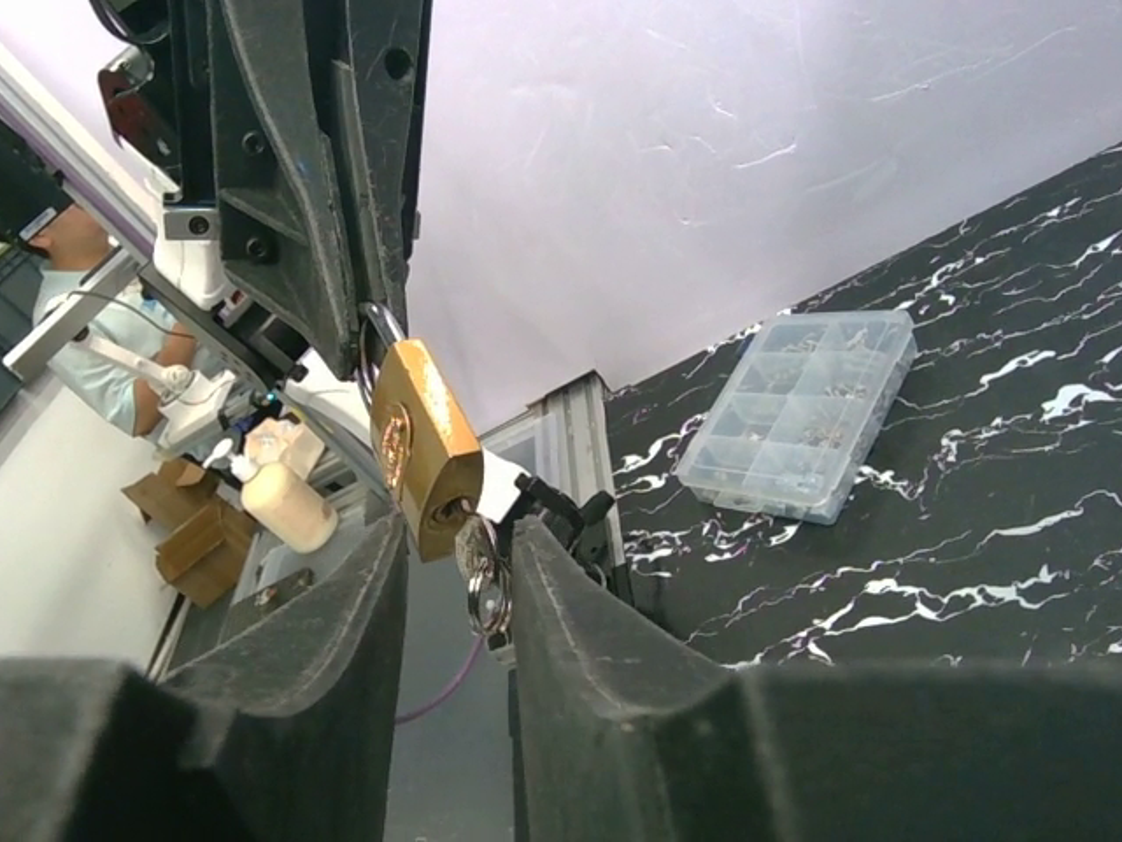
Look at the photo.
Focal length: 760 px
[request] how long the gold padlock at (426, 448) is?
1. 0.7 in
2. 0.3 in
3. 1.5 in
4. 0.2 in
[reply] 3
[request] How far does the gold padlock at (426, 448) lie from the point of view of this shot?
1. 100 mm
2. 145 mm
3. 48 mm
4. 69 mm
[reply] 2
